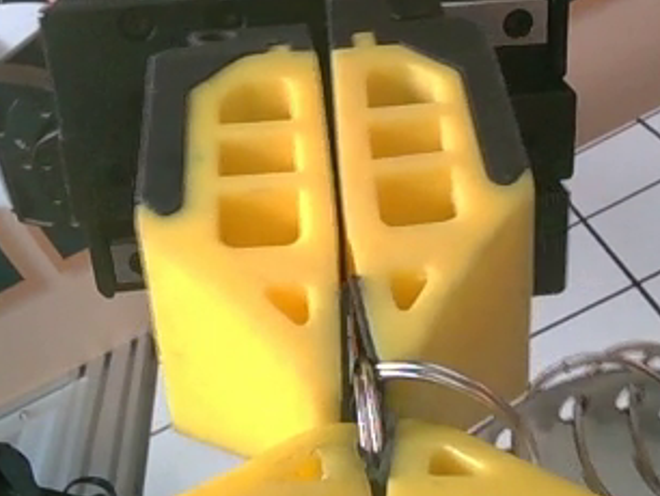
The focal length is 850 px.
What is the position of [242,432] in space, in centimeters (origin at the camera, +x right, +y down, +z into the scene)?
(-1.1, 2.3, 11.1)

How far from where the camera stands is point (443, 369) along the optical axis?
0.10 meters

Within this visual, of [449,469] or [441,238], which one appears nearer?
[449,469]

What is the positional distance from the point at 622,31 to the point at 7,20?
2.068 feet

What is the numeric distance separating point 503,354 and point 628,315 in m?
0.49

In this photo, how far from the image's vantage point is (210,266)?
0.10 meters

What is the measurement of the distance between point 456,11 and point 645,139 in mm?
618

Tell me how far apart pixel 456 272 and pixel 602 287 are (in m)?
0.54

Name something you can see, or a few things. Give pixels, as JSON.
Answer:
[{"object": "keyring", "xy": [658, 434]}]

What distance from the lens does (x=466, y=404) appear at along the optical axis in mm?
107

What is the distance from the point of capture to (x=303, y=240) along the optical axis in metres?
0.11

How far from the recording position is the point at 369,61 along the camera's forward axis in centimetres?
13.1

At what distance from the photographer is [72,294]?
84.8 centimetres

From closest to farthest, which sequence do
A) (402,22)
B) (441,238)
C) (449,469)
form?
1. (449,469)
2. (441,238)
3. (402,22)

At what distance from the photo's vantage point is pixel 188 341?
11.1 centimetres

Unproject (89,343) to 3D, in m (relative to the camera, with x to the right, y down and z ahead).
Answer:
(-0.240, 0.094, 0.877)

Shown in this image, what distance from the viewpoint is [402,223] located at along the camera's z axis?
0.378 feet

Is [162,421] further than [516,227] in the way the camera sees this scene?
Yes
